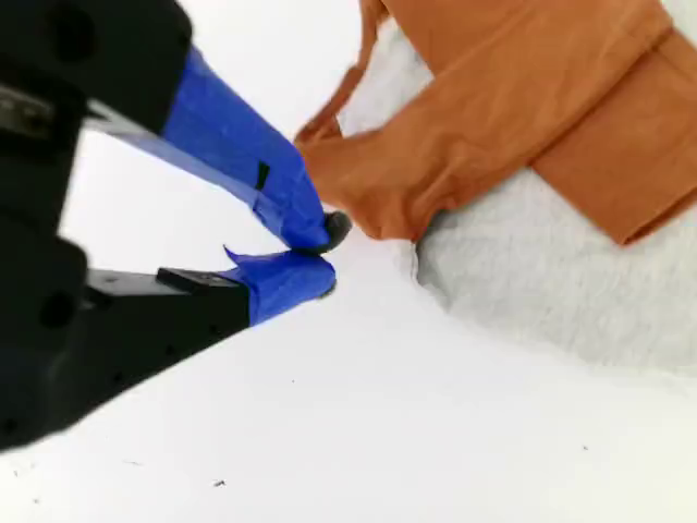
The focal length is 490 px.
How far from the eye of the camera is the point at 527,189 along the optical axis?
20.1 centimetres

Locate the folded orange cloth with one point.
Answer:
(523, 121)

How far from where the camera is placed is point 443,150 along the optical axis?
198mm
